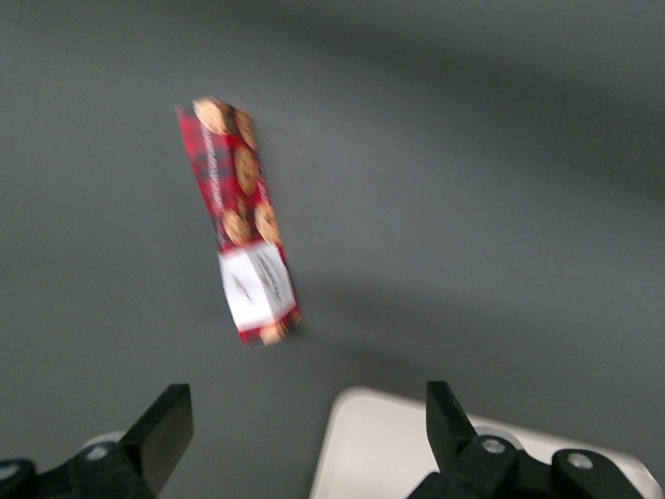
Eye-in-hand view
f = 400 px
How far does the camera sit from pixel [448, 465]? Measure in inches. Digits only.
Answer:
4.4
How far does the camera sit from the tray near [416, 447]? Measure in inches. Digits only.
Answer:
17.9
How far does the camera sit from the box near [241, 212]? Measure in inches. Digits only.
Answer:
14.8
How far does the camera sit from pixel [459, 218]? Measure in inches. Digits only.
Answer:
16.6
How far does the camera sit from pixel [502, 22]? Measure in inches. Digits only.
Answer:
15.5
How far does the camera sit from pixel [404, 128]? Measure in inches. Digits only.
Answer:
16.3
